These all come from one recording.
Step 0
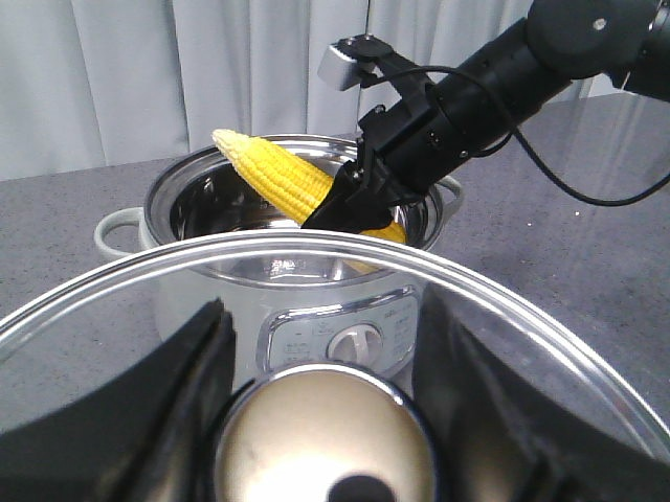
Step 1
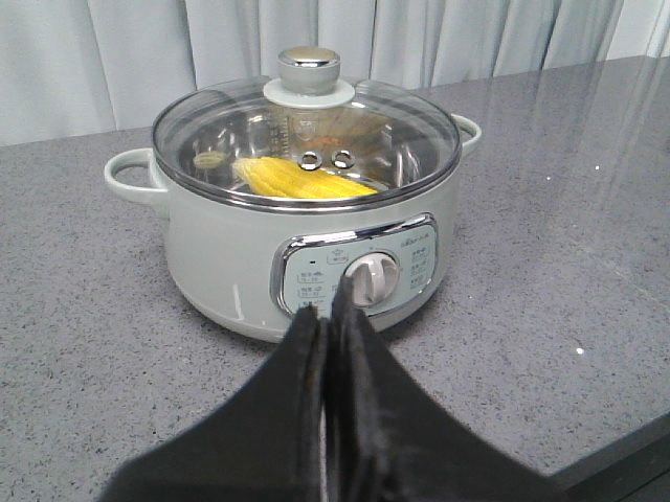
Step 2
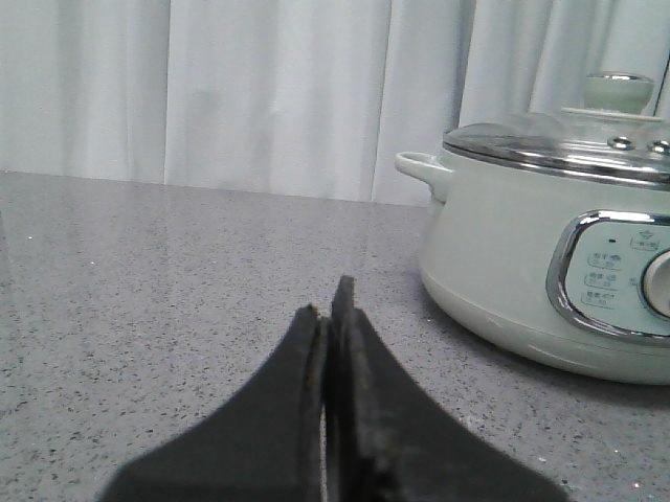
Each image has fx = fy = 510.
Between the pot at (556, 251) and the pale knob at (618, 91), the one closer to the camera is the pot.
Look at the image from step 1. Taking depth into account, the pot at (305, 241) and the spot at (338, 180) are 11.5cm apart.
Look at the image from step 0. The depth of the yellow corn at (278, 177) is 40.9cm.
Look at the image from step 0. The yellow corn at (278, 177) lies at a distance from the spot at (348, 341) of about 14.8cm.
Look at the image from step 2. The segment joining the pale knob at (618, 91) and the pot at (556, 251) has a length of 14.4cm.
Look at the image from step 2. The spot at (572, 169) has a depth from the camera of 29.7cm.
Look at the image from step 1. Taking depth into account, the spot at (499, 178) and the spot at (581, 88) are 41.4cm apart.
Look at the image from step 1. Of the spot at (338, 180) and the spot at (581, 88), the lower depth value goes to the spot at (338, 180).
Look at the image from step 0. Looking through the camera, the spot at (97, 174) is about 70.3cm away.
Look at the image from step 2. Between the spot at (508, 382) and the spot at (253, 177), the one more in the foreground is the spot at (508, 382).
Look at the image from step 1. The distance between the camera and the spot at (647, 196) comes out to 59.8cm.
